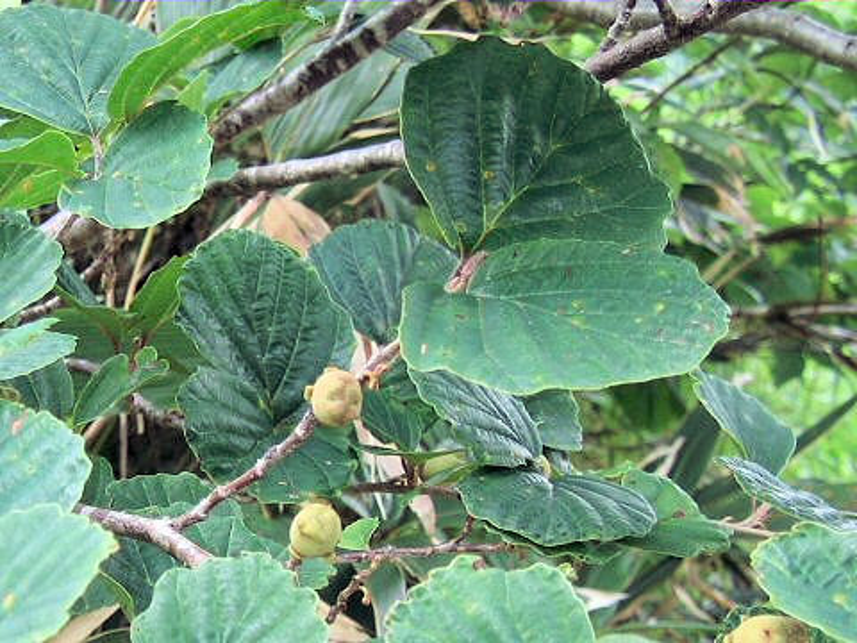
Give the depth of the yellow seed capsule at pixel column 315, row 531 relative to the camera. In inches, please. The yellow seed capsule at pixel column 315, row 531 has a depth from the camera of 13.0 in.
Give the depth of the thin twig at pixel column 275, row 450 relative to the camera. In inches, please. The thin twig at pixel column 275, row 450 has a depth from the camera of 13.6 in.
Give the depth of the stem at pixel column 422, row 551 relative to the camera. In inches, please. The stem at pixel column 422, row 551 has a depth from the camera of 14.8 in.
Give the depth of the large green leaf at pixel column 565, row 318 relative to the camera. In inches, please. The large green leaf at pixel column 565, row 318 has a depth from the camera of 13.4 in.
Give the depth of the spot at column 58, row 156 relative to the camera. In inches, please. The spot at column 58, row 156 has a depth from the camera of 14.9 in.
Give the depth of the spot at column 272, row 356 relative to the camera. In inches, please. The spot at column 272, row 356 has a depth from the camera of 15.5 in.
